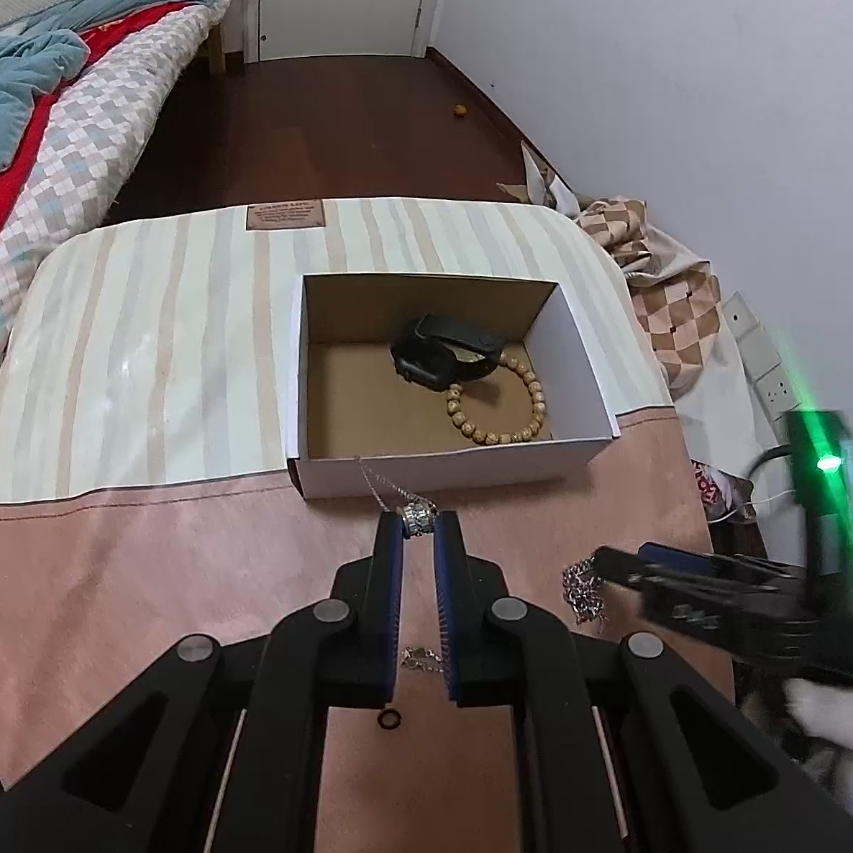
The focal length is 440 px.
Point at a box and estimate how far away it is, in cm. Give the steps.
Location: (352, 408)
Endpoints: (443, 275), (454, 488)
Apparent size = √((454 − 443)² + (488 − 275)²) = 213 px
Real size ≈ 13.5 cm
Distance from the camera = focal length × real size ÷ apparent size = 440 × 13.5 ÷ 213 = 27.9 cm
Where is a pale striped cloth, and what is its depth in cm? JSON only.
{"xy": [144, 370], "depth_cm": 28.3}
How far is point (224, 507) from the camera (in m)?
0.252
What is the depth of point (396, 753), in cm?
19.8
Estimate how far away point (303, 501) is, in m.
0.263
